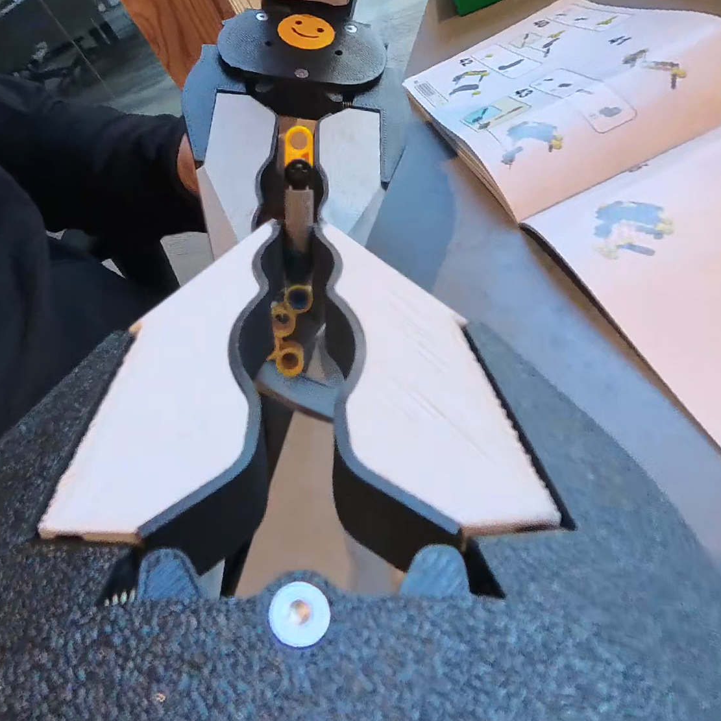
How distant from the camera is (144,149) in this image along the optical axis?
1.066ft

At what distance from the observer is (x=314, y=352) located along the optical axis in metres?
0.191

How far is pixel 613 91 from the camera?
24.6 cm

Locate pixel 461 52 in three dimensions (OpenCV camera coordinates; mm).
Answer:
(74, -229, 364)

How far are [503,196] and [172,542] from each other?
0.748ft

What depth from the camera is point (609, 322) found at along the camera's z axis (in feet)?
0.692

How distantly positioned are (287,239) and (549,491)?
89mm

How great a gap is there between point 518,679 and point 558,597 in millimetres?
13

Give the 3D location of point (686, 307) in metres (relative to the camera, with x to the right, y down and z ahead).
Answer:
(0.110, -0.021, 0.192)

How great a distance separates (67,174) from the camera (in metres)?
0.344

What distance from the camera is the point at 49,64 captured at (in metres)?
2.864

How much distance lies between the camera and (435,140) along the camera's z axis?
0.315 metres

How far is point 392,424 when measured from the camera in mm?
81

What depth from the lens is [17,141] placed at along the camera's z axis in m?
0.327

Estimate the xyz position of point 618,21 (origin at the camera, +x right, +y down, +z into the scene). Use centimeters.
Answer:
(14.8, -19.8, 29.2)
